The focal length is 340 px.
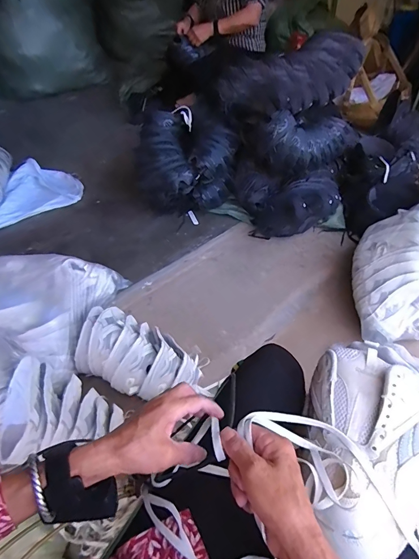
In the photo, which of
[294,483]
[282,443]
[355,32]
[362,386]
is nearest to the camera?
[294,483]

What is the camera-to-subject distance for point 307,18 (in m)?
2.172

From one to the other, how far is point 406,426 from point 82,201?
1.409 metres

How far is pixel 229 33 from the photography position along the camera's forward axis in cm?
163.2

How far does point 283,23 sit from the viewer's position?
7.164 feet

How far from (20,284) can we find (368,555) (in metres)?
0.890

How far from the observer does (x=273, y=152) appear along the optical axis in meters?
1.066

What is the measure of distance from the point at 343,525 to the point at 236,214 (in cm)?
103.2

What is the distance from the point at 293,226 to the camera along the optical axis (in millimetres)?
1066

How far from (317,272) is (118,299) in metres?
0.618

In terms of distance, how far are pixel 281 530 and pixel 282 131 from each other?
1.028 m

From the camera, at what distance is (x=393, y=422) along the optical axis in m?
0.348

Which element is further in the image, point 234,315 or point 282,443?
point 234,315

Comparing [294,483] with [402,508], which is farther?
[402,508]

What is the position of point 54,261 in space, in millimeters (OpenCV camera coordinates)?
(-423, -48, 920)

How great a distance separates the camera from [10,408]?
72.5 centimetres

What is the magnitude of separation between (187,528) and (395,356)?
294mm

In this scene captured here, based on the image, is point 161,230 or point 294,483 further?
point 161,230

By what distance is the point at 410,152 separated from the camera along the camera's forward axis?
134.1 centimetres

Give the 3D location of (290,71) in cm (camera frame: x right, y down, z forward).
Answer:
(25.0, -64.0, 103.8)

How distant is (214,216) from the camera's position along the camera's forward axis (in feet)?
4.070

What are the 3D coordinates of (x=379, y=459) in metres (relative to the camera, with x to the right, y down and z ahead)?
(0.170, 0.179, 0.339)

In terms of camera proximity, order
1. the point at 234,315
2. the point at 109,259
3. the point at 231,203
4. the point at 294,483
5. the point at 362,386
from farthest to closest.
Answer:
the point at 231,203 > the point at 109,259 > the point at 234,315 > the point at 362,386 > the point at 294,483
